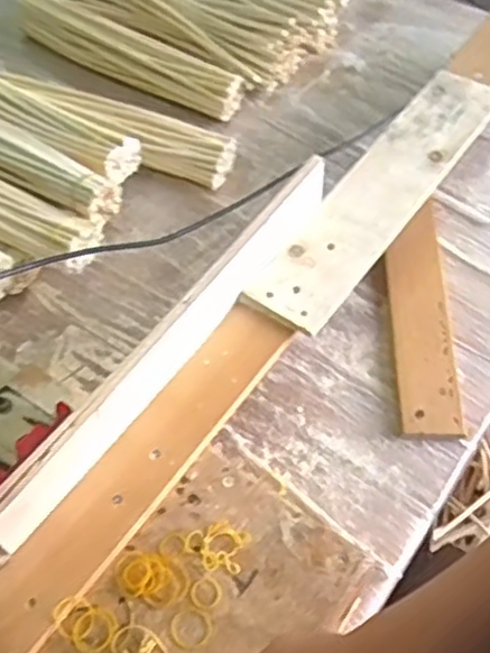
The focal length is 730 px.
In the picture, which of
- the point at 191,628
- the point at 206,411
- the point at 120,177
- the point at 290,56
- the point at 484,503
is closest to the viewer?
the point at 191,628

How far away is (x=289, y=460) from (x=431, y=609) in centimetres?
37.0

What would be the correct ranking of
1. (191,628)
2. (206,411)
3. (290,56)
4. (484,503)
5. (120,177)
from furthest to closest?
(484,503), (290,56), (120,177), (206,411), (191,628)

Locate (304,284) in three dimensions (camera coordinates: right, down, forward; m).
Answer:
(0.053, -0.038, 0.655)

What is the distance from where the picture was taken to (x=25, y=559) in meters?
0.53

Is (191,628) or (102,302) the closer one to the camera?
(191,628)

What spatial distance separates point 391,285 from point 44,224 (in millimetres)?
386

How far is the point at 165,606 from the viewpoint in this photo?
52.3cm

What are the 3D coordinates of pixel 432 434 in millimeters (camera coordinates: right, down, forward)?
(181, 105, 715)

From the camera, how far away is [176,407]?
601mm

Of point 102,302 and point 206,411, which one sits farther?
point 102,302

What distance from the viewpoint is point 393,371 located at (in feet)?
2.50

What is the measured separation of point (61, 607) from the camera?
51.5 cm

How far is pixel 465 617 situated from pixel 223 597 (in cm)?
22.8

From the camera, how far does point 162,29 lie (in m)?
1.01

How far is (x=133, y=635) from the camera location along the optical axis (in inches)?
20.13

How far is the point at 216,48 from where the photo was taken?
98.0 cm

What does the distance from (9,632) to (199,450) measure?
19.3 cm

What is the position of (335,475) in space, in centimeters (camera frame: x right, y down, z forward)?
(8.7, 14.3, 70.5)

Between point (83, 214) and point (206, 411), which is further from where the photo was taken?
point (83, 214)

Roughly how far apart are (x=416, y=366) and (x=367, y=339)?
60mm

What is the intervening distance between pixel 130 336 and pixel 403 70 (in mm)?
529

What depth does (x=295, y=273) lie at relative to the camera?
662 mm
